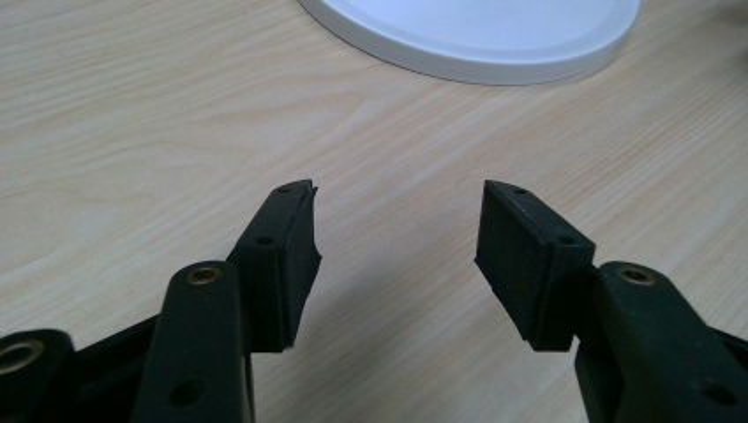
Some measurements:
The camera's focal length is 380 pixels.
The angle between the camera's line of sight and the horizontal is 60°.
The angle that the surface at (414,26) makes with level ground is 2°.
